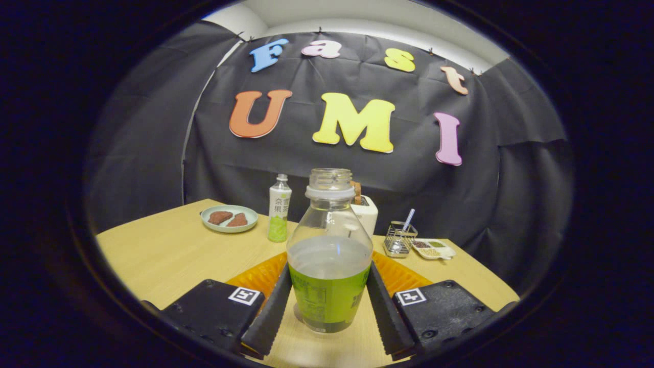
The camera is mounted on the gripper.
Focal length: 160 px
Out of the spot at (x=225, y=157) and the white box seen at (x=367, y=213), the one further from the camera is the spot at (x=225, y=157).
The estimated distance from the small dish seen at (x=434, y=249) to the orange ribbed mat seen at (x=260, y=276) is fifty-eight centimetres.
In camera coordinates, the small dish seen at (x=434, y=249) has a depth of forty-six centimetres.
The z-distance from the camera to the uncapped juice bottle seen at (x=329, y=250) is ten centimetres.
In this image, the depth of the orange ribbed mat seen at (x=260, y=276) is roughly nine centimetres.
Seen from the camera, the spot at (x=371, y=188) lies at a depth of sixty-six centimetres.
